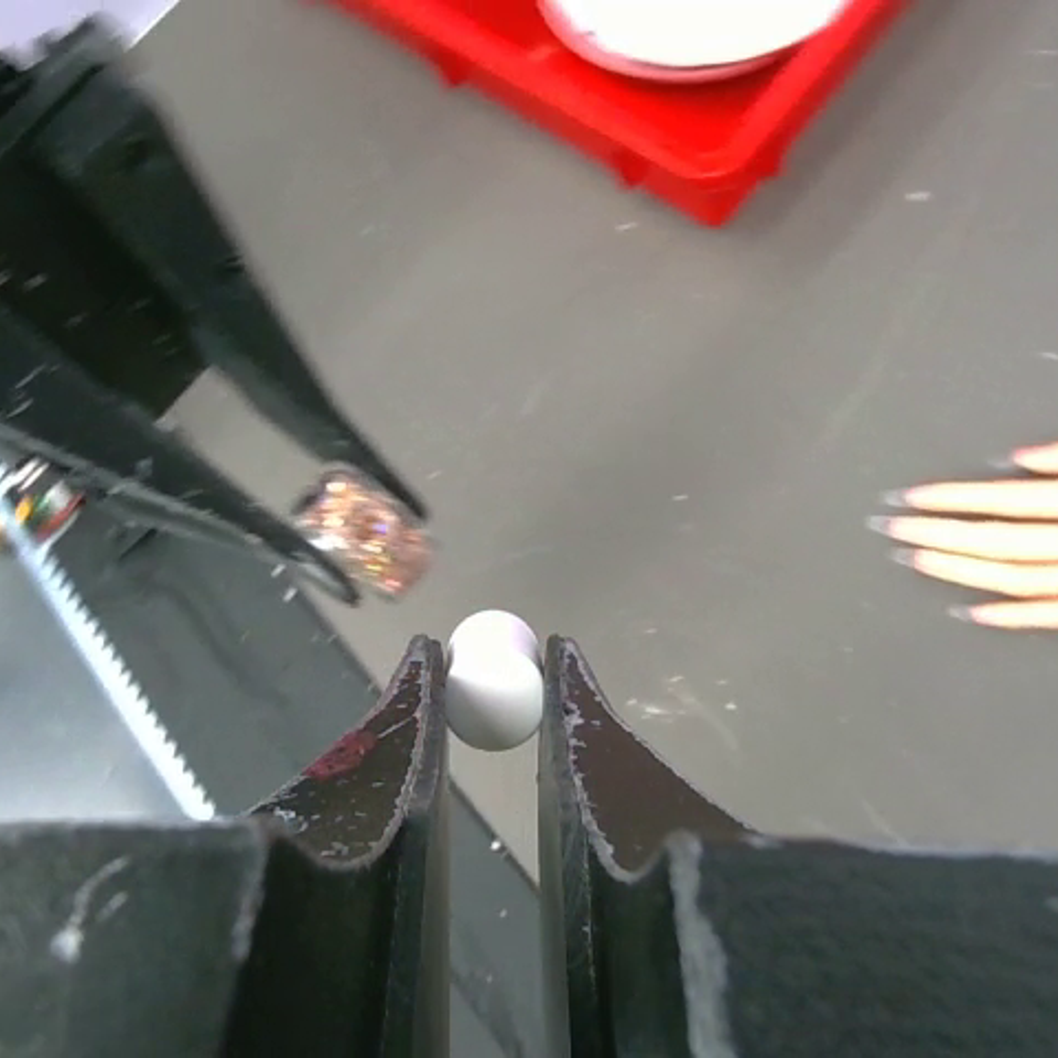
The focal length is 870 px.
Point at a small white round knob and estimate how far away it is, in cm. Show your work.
Location: (494, 673)
Edge pixels: (446, 681), (541, 681)
Size in pixels = 541 - 446 = 95 px
True size ≈ 1.4 cm
Depth = focal length × true size / size in pixels = 870 × 1.4 / 95 = 12.8 cm
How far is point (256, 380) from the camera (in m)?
0.202
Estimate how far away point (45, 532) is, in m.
0.557
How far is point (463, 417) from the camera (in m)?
0.507
